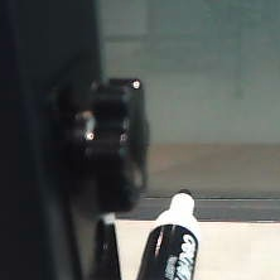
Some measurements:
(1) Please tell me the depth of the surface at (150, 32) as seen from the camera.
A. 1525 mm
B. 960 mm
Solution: A
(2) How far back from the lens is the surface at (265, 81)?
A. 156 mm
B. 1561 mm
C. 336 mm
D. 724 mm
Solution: B
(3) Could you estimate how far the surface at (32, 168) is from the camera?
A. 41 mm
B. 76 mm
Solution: B
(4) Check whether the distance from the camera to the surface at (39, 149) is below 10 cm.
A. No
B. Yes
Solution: B
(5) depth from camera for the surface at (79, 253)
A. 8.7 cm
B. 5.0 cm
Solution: A
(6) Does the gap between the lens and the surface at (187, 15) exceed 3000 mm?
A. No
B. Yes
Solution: A
